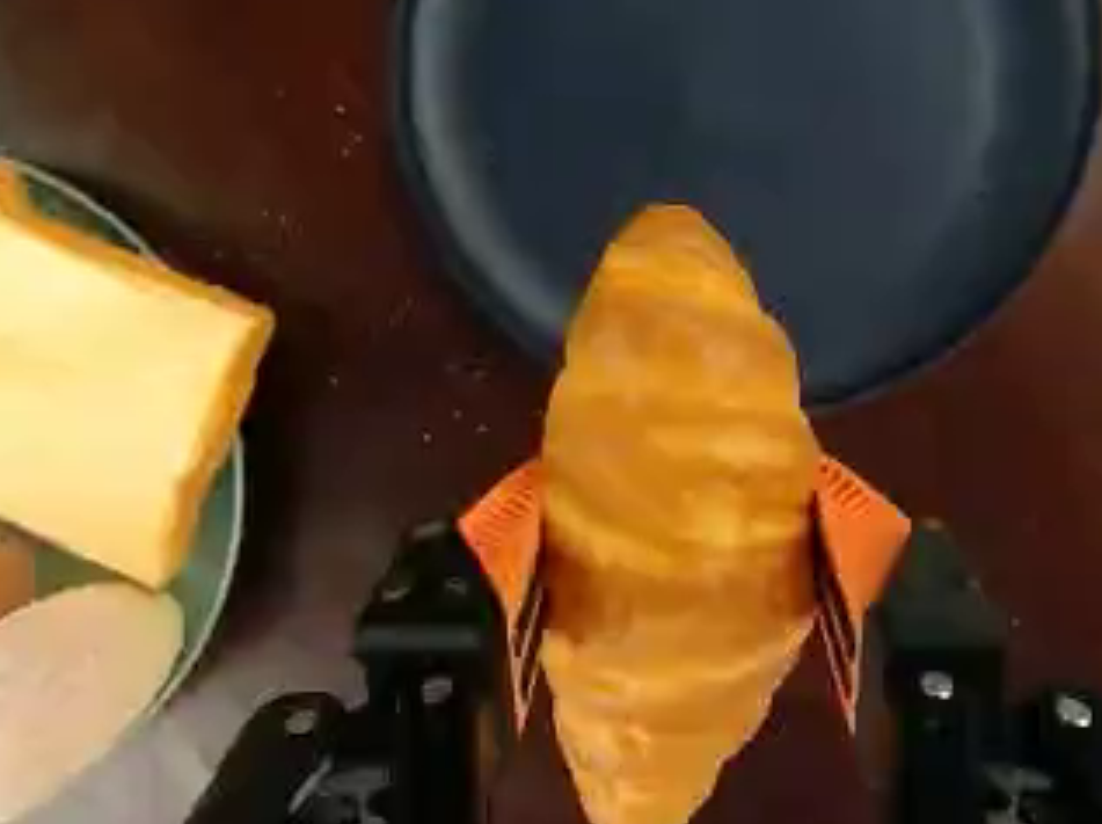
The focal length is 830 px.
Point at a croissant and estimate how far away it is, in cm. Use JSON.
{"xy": [683, 446], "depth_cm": 16.3}
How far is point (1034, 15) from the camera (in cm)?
30.3
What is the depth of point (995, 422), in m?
0.319
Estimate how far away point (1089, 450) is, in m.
0.318
